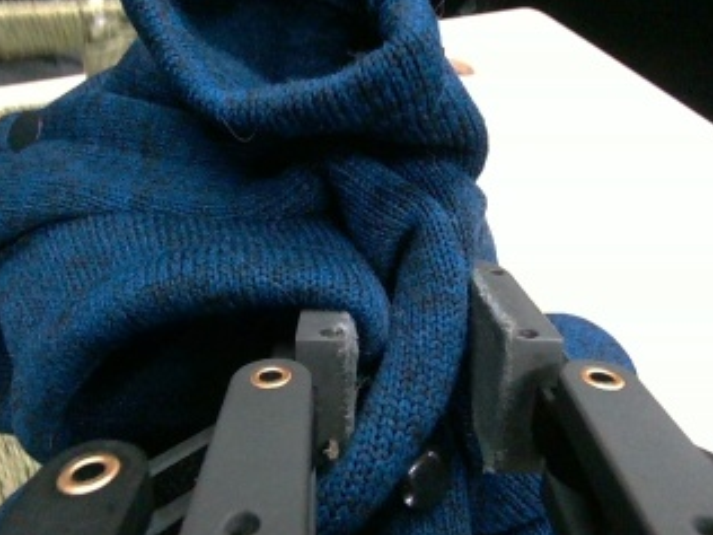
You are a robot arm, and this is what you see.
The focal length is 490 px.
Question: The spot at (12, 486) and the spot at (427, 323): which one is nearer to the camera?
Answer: the spot at (427, 323)

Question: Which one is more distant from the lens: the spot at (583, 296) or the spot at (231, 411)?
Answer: the spot at (583, 296)

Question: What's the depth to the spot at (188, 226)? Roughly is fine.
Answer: 9 centimetres

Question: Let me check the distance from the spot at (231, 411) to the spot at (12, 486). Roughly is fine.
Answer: 21 centimetres

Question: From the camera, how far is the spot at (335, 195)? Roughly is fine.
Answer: 10 centimetres

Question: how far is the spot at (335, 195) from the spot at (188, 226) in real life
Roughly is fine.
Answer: 3 centimetres

